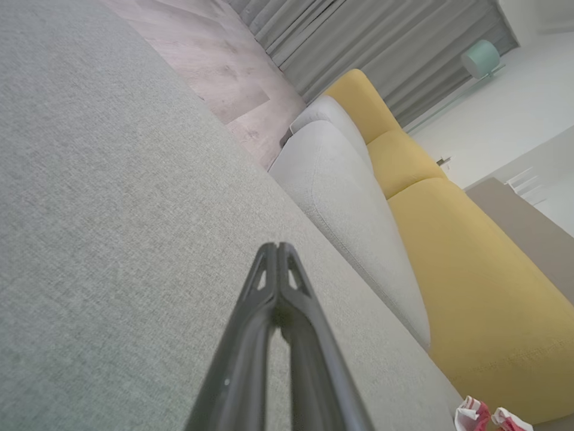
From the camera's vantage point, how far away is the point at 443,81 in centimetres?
325.2

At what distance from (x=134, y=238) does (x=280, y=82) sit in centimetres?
304.4

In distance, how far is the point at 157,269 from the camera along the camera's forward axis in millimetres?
166

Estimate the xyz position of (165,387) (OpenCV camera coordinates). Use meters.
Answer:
(-0.059, 0.083, 0.134)

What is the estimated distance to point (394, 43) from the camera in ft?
10.33

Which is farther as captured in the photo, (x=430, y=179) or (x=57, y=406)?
(x=430, y=179)

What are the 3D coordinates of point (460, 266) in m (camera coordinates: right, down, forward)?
(0.575, 0.170, 0.976)

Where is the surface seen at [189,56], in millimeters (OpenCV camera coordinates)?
(-479, -777, 1430)

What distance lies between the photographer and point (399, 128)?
2690mm

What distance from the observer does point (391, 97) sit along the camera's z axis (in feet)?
11.11

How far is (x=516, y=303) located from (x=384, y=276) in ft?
1.28

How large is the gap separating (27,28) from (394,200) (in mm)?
1641

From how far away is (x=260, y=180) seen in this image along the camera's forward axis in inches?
14.22

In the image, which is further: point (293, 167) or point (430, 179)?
point (430, 179)

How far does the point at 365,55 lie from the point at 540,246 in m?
2.75

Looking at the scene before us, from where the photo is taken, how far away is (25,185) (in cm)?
13.5

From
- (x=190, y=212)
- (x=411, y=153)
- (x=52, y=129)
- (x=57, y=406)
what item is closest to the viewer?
(x=57, y=406)

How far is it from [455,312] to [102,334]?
955 millimetres

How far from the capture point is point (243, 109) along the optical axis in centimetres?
162.3

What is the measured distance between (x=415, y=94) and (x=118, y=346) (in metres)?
3.82

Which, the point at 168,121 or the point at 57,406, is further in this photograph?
the point at 168,121

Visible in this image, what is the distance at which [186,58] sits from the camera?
1.40 m

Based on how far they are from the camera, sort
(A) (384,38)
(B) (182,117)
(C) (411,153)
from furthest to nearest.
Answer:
(A) (384,38) > (C) (411,153) > (B) (182,117)
